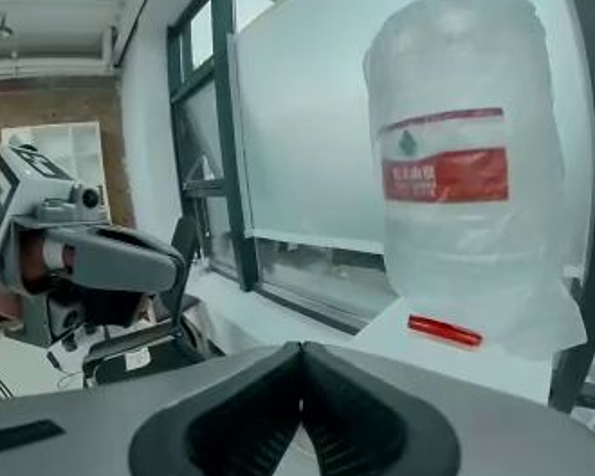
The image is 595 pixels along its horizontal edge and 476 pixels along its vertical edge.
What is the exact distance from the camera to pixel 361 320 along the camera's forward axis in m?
1.29

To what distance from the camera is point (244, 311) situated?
156.5cm

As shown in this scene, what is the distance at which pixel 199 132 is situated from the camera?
79.64 inches

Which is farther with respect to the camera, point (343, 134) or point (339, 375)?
point (343, 134)

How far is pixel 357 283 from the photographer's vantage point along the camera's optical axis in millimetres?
1326

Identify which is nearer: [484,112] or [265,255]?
[484,112]

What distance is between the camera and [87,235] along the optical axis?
0.596 ft

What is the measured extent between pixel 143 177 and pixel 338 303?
2.04 m

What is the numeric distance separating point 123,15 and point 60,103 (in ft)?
4.07

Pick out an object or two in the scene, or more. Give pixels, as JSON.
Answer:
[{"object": "large water bottle", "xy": [464, 172]}]

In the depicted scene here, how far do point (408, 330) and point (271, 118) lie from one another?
4.147ft

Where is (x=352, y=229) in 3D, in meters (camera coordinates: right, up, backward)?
(0.243, 0.034, -1.186)

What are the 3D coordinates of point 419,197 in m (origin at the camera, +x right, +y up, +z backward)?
(0.147, 0.047, -0.308)

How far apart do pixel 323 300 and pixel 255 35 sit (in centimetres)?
156.6

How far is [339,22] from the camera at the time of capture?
3.004ft

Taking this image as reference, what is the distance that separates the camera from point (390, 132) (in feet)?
1.08

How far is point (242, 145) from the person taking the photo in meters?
1.59

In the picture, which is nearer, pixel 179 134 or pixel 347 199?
pixel 347 199
